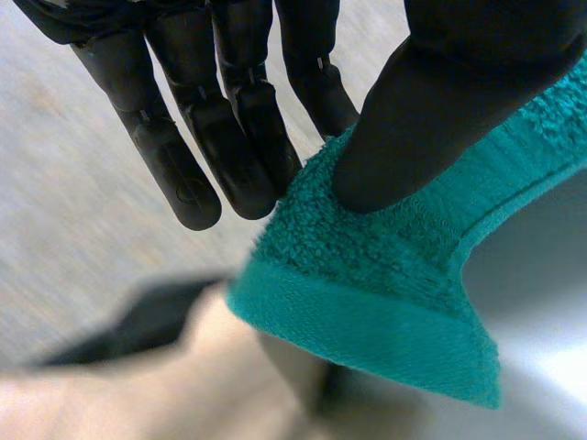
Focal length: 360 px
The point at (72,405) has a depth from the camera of 5.5 in.
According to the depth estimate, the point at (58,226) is 20.2 in from the camera.
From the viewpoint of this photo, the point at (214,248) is 22.7 in away.
